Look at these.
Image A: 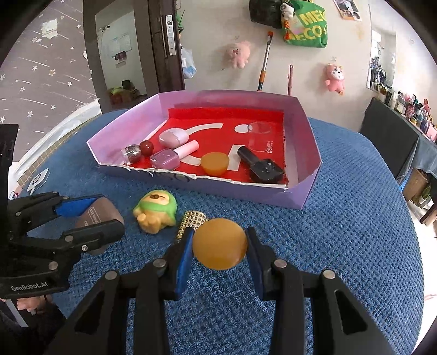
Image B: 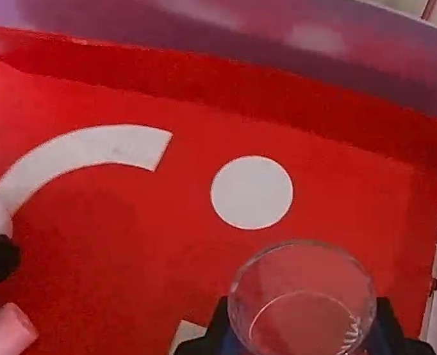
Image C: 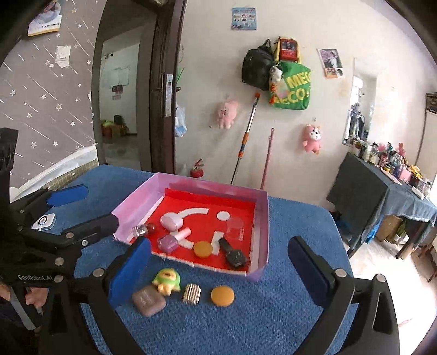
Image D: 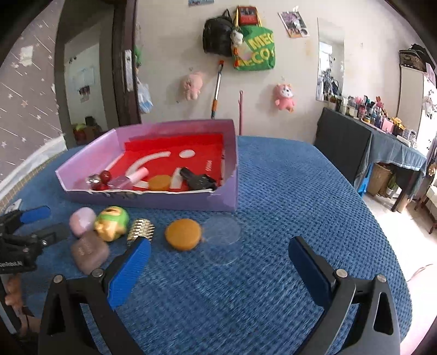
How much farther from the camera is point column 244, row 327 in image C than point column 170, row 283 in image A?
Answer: 4.9in
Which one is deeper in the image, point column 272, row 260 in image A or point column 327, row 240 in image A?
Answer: point column 327, row 240 in image A
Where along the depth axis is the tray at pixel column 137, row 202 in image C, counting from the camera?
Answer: around 15.1in
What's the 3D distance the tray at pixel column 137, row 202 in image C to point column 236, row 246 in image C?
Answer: around 10.3in
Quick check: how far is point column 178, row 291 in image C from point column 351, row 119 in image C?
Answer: around 67.1in
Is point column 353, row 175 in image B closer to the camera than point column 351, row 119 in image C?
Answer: yes
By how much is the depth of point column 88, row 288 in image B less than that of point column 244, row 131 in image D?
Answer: 49.5in
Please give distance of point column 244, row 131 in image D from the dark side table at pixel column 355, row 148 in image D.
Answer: around 36.4in
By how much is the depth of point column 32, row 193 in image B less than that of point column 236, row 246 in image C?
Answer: 6.9in
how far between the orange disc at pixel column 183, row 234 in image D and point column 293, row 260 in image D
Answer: around 4.4in
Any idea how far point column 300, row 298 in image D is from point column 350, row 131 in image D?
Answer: around 48.1in
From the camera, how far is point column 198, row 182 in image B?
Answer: around 6.3in
